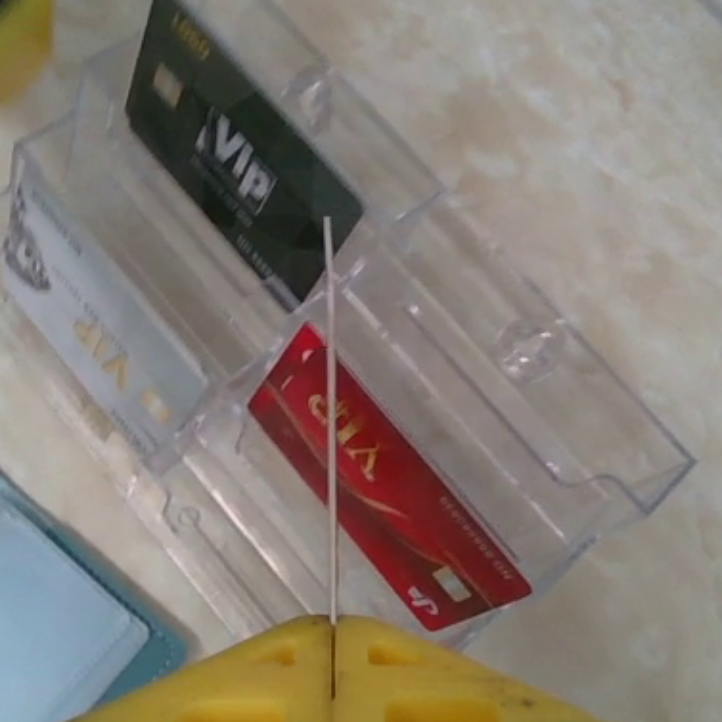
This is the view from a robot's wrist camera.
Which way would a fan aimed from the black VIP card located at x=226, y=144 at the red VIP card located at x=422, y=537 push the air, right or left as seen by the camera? right
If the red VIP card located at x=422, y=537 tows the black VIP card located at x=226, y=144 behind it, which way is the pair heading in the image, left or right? right
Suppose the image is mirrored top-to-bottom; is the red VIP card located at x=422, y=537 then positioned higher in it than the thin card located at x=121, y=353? yes
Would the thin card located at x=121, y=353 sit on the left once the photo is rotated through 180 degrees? no
